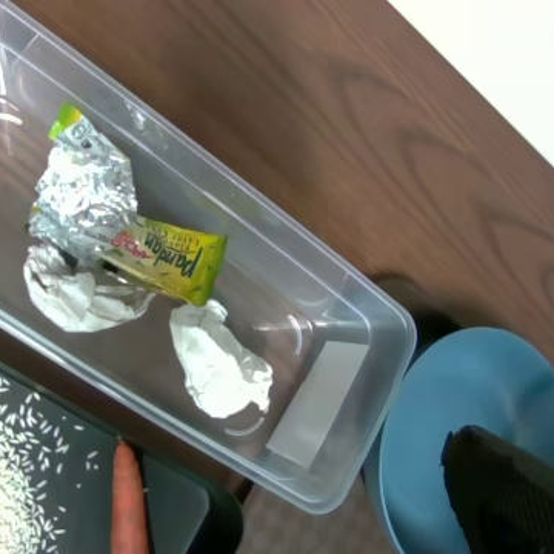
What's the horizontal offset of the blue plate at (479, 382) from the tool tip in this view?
9.3 in right
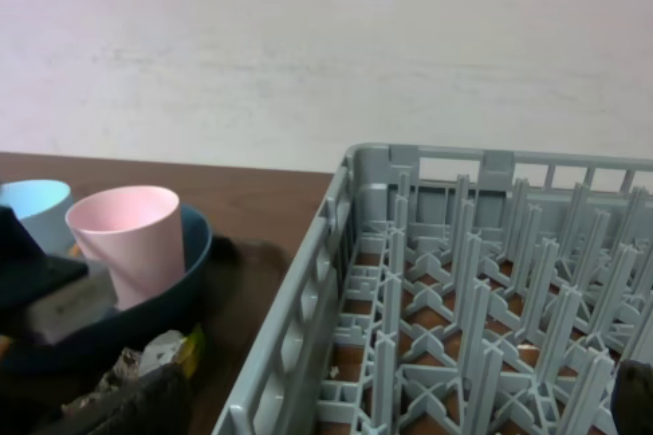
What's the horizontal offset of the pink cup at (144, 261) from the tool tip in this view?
7.0 in left
